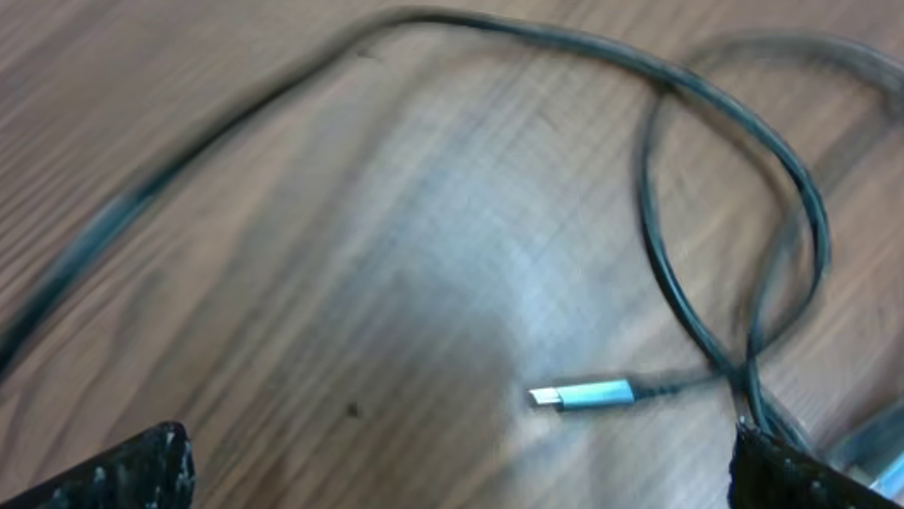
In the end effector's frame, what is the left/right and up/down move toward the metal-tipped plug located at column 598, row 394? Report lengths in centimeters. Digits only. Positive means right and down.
[4.2, 4.5]

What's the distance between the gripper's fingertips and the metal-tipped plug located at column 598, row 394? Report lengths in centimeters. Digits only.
9.4

